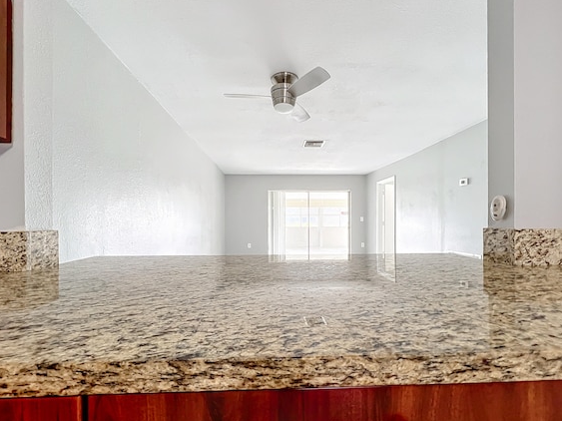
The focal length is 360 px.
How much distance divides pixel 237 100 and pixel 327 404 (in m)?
3.10

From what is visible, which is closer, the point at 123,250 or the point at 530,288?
the point at 530,288

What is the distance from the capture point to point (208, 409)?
0.41 m

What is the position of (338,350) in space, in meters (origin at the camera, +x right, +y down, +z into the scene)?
(0.07, 0.17, 0.42)

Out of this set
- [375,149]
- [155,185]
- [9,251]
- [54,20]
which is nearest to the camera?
[9,251]

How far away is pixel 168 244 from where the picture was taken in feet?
11.2

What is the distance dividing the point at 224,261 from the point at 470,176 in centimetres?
392

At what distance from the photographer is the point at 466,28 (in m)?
2.07

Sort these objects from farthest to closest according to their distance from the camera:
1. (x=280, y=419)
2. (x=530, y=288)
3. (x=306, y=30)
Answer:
1. (x=306, y=30)
2. (x=530, y=288)
3. (x=280, y=419)

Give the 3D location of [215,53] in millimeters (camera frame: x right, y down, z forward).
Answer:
(-428, -1019, 2327)

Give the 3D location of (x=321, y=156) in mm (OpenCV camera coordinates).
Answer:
(711, -942, 6201)

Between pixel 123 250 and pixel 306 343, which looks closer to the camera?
pixel 306 343

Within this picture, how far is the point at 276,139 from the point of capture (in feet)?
16.0

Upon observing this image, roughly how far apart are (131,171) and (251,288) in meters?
2.07

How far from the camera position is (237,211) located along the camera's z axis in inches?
342

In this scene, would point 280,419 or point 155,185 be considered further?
point 155,185

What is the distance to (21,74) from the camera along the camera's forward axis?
1.12m

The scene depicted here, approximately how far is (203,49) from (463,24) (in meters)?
1.55

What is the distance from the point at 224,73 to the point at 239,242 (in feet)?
20.5

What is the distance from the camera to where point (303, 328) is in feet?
1.61

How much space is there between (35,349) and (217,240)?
6.61 metres

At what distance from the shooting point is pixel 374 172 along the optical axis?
817 centimetres

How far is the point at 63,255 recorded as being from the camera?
1.69 metres
